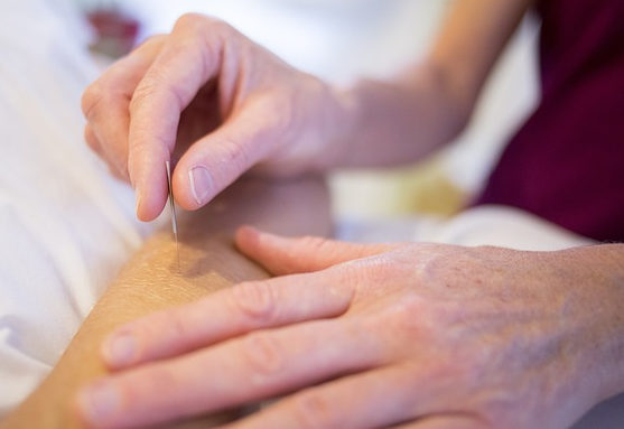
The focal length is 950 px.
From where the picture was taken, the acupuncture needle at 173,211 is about 34 centimetres away.
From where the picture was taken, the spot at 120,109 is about 35 centimetres away.
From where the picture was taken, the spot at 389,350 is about 28 centimetres away.
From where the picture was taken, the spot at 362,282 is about 30 centimetres away.
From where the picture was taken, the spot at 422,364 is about 28 centimetres away.
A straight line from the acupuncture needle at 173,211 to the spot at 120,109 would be 4 centimetres long.
